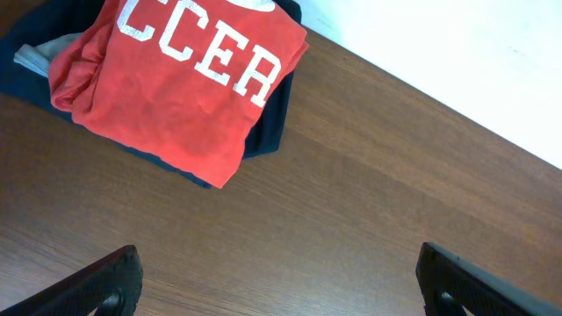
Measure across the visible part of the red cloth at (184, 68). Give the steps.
Real size ≈ 17.6 cm
Endpoints: (97, 18), (260, 112)
Size in the image = √((260 − 97)² + (112 − 18)²) = 188 px
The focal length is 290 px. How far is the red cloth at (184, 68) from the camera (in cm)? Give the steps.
Depth = focal length × real size ÷ size in the image = 290 × 17.6 ÷ 188 = 27.1 cm
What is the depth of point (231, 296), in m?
0.37
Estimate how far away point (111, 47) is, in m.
0.24
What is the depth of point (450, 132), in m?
0.46
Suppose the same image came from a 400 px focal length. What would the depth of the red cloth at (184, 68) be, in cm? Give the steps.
Depth = focal length × real size ÷ size in the image = 400 × 17.6 ÷ 188 = 37.4 cm
